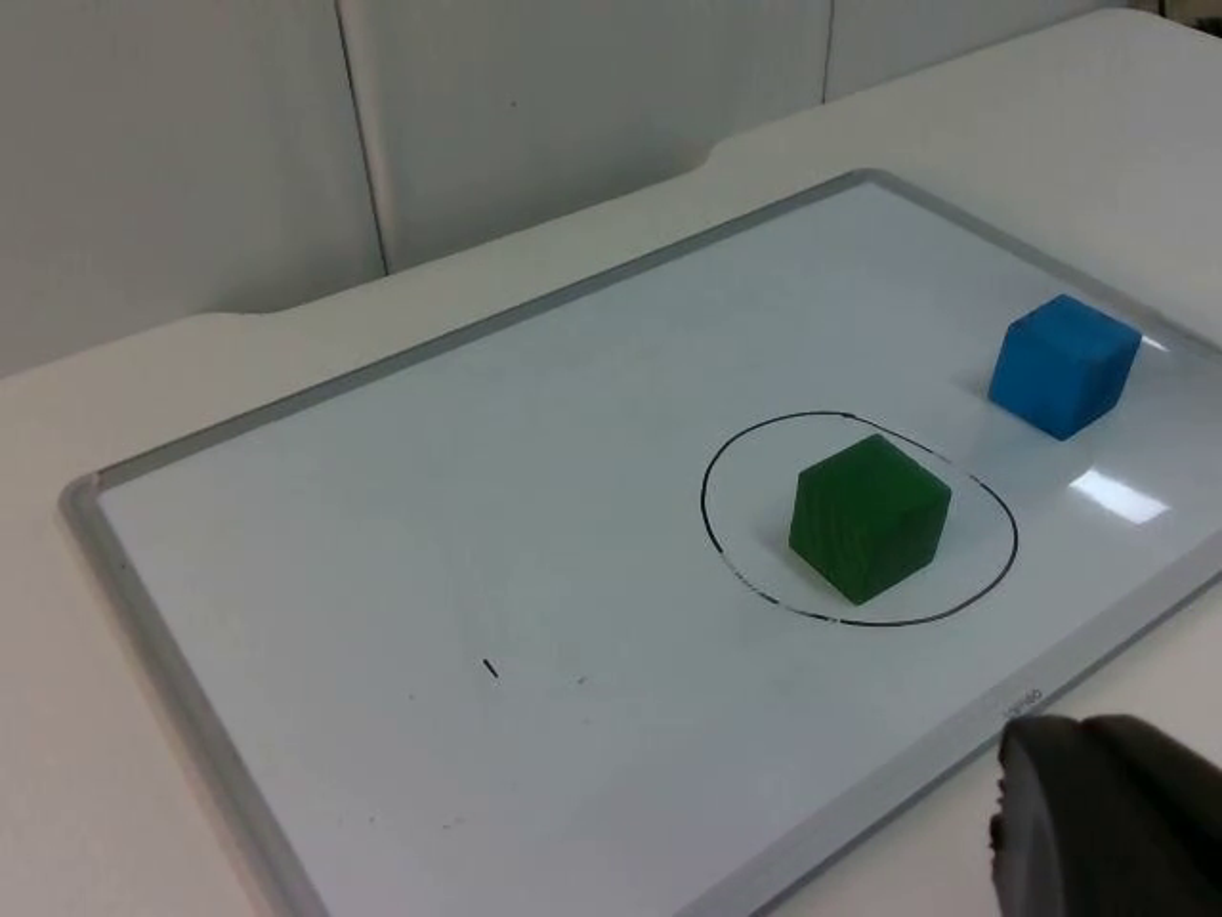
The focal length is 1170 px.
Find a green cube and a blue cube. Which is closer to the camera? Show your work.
Green cube: pixel (867, 524), depth ≈ 49.8 cm
Blue cube: pixel (1066, 354), depth ≈ 58.5 cm
Depths: 49.8 < 58.5
Answer: green cube
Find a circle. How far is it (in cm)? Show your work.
Pixel: (749, 486)
Endpoints: (710, 462), (992, 589)
Size in pixels = √((992 − 710)² + (589 − 462)²) = 309 px
Physical size ≈ 15.2 cm
Distance = focal length × physical size ÷ size in pixels = 1170 × 15.2 ÷ 309 = 57.6 cm
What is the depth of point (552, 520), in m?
0.576
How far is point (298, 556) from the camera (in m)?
0.562
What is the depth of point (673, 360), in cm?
67.6
